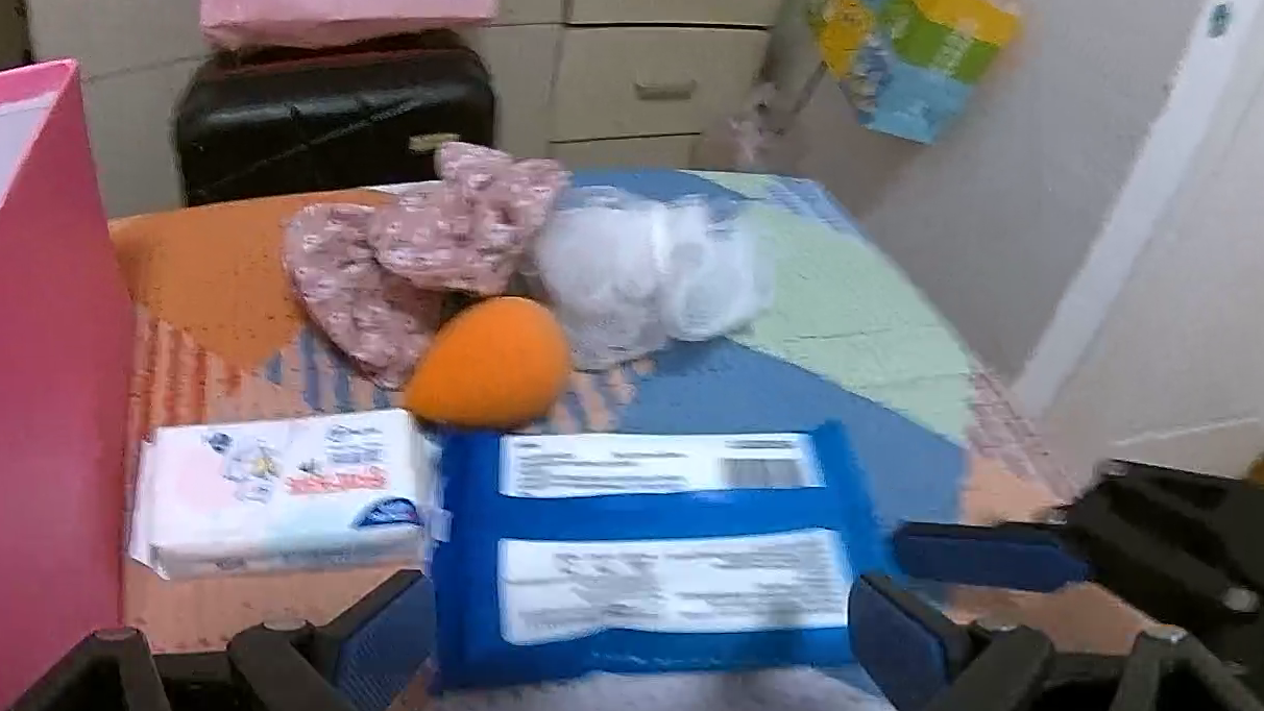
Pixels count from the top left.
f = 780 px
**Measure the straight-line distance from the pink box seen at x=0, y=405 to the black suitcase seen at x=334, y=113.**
Around 67.3cm.

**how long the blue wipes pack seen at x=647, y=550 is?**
Around 12.4cm.

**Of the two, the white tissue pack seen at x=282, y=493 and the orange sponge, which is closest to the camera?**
The white tissue pack.

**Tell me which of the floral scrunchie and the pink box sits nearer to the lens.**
The pink box.

